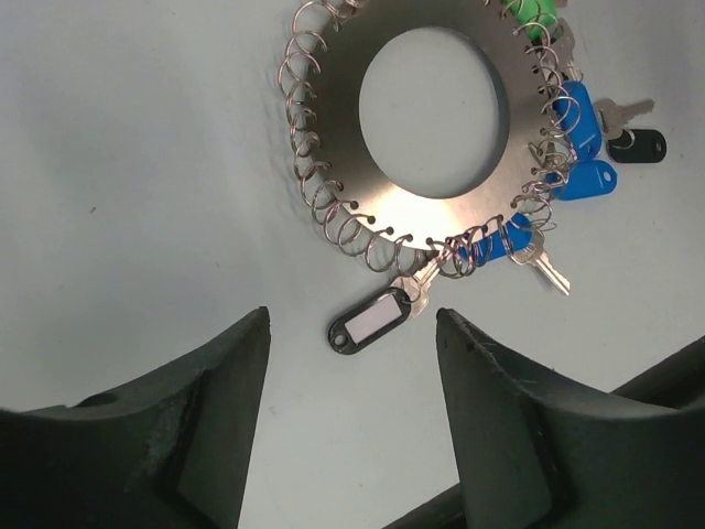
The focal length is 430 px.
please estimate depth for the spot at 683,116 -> around 29.1 cm
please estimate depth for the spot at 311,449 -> around 21.9 cm
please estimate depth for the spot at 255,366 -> around 12.6 cm
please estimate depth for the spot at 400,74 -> around 21.9 cm
